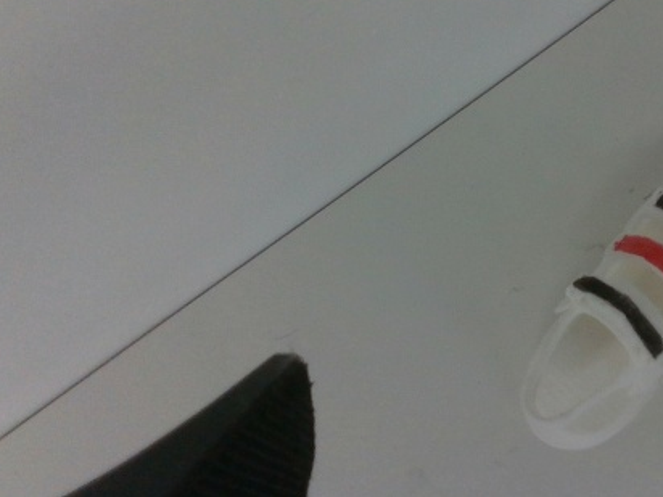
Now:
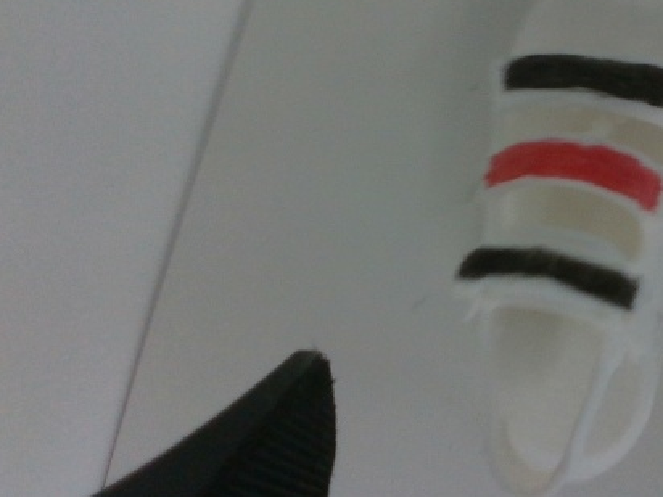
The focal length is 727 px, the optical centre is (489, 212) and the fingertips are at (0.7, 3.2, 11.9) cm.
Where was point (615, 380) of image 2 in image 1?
[612, 397]
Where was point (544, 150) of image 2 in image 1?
[658, 249]
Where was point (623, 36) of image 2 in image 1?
out of view
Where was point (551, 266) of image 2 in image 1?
[628, 309]
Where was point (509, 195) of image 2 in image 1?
[621, 260]
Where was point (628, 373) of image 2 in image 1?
[620, 399]
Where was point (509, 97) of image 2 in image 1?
[653, 210]
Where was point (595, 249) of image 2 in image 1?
[654, 316]
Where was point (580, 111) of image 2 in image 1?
out of view
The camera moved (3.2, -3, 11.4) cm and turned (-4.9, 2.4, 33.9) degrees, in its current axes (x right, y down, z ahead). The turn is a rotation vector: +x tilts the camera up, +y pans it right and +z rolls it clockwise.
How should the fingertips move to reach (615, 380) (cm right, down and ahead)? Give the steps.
Same point in image 1: (612, 397)
Lens distortion: small
Corrected for the turn = (612, 397) rotated by (4.9, -2.4, -33.9) degrees = (644, 246)
Parallax in y = 246 - 380 = -134 px
Pixels from centre = 246 - 212 = 34 px
Depth = (focal length · move down - pixels from centre · move ahead) / parallax = (727 · (-3) - 34 · 11.4) / (-134) = (-2181 - 387.6) / (-134) = -2568.6 / (-134) = 19.2 cm
Right of the camera = (x - centre x) · depth / focal length = (615 - 489) · 19.2 / 727 = 3.3 cm
Down from the camera = (y - centre y) · depth / focal length = (380 - 212) · 19.2 / 727 = 4.4 cm
Offset = (right, down, depth) - fingertips = (3.3, 4.4, 19.2) - (0.7, 3.2, 11.9) = (2.6, 1.2, 7.3) cm
Between the fingers? no
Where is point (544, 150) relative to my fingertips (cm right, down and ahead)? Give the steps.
Same point in image 1: (658, 249)
Lens distortion: small
Corrected for the turn = (658, 249) rotated by (4.9, -2.4, -33.9) degrees = (603, 99)
Parallax in x = 603 - 544 = 59 px
Pixels from centre = 603 - 489 = 114 px
Depth = (focal length · move right - pixels from centre · move ahead) / parallax = (727 · 3.2 - 114 · 11.4) / 59 = (2326.4 - 1299.6) / 59 = 1026.8 / 59 = 17.4 cm
Right of the camera = (x - centre x) · depth / focal length = (544 - 489) · 17.4 / 727 = 1.3 cm
Down from the camera = (y - centre y) · depth / focal length = (150 - 212) · 17.4 / 727 = -1.5 cm
Offset = (right, down, depth) - fingertips = (1.3, -1.5, 17.4) - (0.7, 3.2, 11.9) = (0.6, -4.7, 5.5) cm
Between the fingers? no
